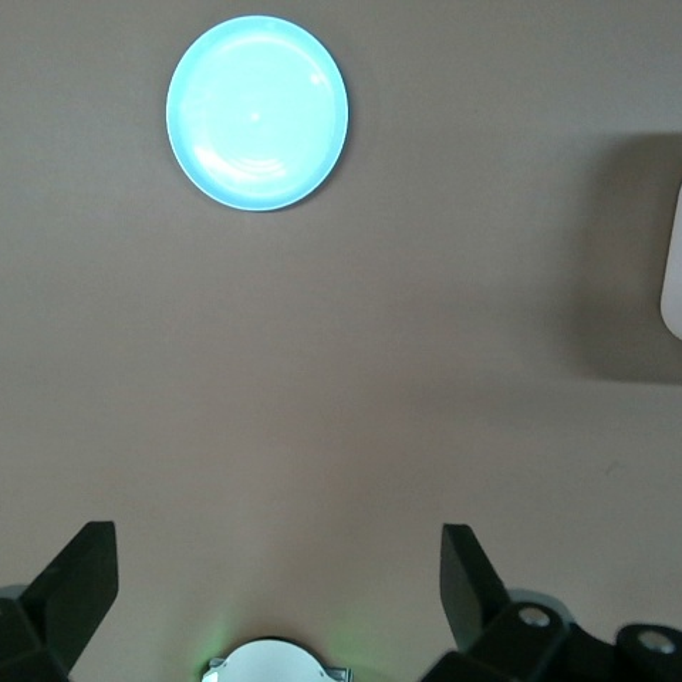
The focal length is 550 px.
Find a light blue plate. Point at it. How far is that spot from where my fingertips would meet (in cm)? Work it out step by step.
Where the fingertips would meet: at (278, 555), depth ≈ 16.4 cm
Light blue plate: at (256, 100), depth ≈ 56.1 cm
Forward = object depth − fingertip depth = 56.1 − 16.4 = 39.7 cm
Right of the fingertips ≈ -4.8 cm
Down from the fingertips ≈ -31.5 cm
Straight-line distance = √(forward² + right² + down²) = √(39.7² + (-4.8)² + (-31.5)²) = 50.9 cm
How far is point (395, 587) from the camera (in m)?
0.682
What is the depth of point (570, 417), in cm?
61.8
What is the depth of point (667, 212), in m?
0.563
